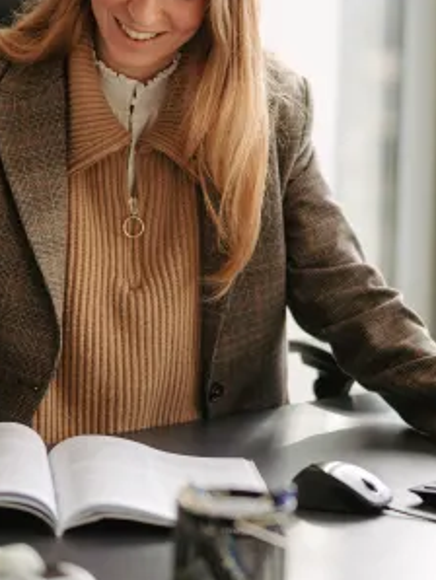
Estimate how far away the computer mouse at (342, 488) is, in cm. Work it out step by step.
Edges: (292, 485), (391, 491)
True size: about 9.2 cm
Size in the image = sqrt((391 - 292)^2 + (491 - 485)^2) = 99 px
Focal length: about 1620 px
Distance from the camera = focal length * true size / size in the image = 1620 * 9.2 / 99 = 150.5 cm
